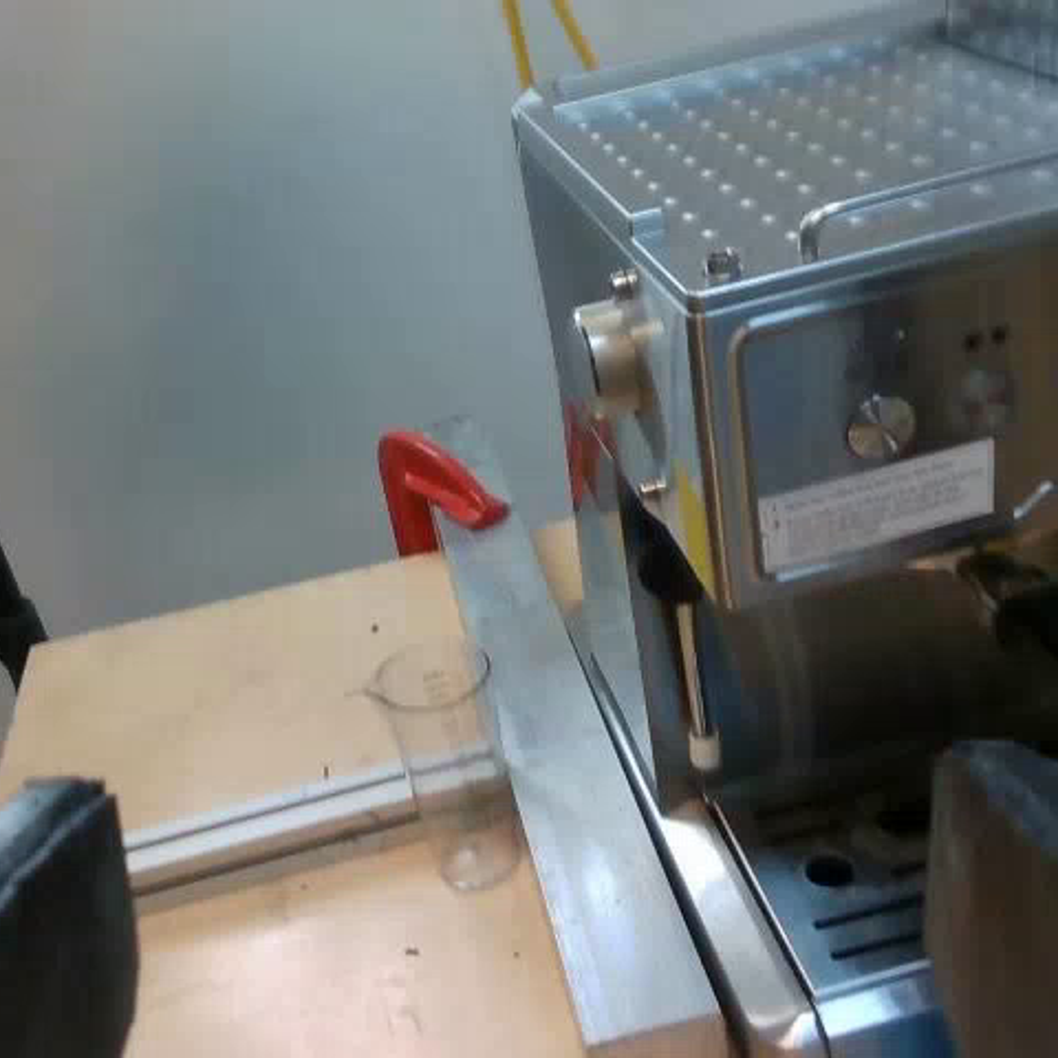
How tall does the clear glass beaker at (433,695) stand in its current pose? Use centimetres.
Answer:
about 11.2cm
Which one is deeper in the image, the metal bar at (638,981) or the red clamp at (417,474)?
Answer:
the red clamp
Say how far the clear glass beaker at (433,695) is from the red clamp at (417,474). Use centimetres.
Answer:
about 25.9cm
